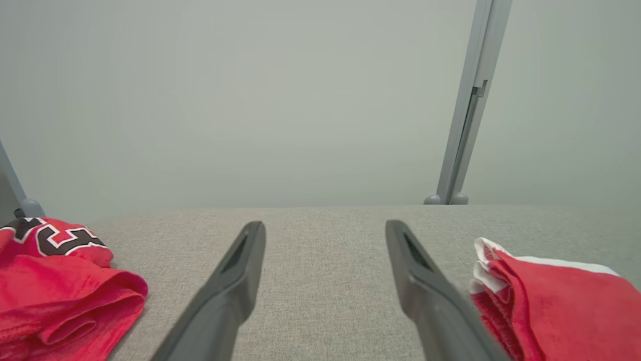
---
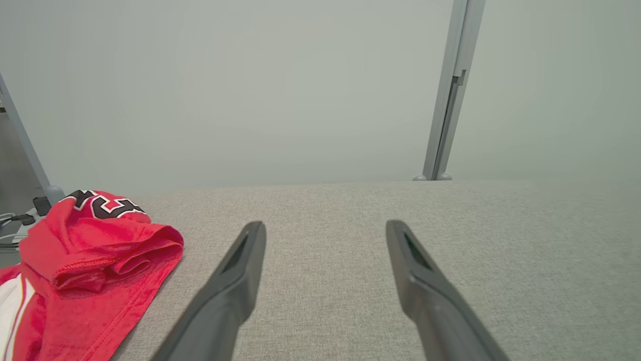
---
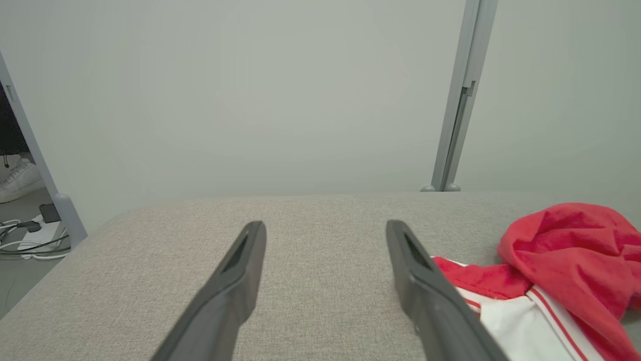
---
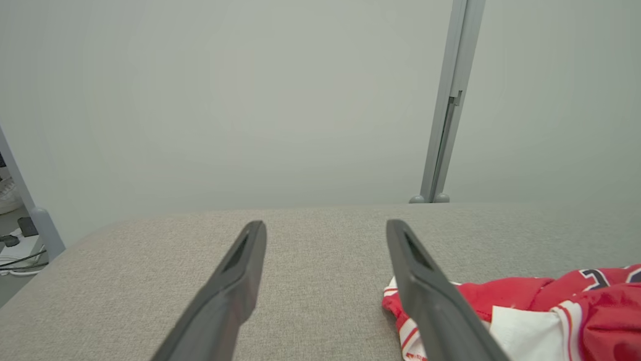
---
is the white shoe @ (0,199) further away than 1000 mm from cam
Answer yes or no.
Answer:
yes
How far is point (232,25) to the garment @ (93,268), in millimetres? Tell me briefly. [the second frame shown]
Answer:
Close to 561 mm.
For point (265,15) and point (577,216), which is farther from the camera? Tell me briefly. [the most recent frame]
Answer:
My answer is point (265,15).
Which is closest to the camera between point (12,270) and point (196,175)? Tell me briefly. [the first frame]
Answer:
Point (12,270), it seems.
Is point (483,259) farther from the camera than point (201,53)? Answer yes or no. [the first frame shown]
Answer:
no
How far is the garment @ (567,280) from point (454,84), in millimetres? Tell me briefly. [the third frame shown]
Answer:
It comes to 583 mm.
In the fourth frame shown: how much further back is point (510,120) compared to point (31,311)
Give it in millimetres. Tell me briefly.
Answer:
About 439 mm further away.
